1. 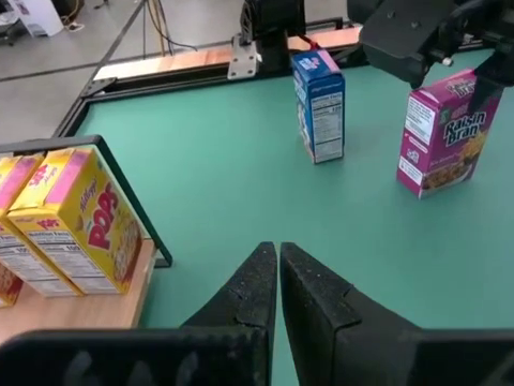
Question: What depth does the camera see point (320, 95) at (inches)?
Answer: Estimated at 15.4 in.

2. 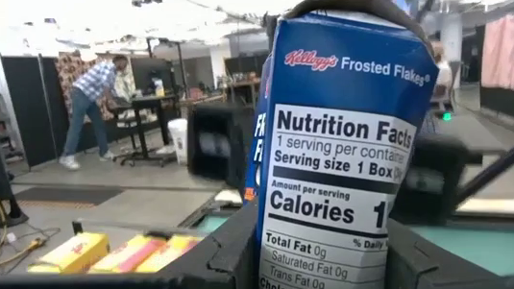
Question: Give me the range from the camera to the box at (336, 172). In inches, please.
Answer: Approximately 2.7 in.

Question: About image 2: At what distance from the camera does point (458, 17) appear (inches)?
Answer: That's 186.9 in.

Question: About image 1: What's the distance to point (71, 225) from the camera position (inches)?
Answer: Close to 9.8 in.

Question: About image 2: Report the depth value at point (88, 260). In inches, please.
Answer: About 13.6 in.

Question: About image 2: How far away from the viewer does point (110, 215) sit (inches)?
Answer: The camera is 119.2 in from point (110, 215).

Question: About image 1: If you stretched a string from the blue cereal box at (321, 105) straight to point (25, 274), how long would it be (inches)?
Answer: Roughly 13.3 in.

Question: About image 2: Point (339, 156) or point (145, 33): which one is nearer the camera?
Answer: Closer: point (339, 156)

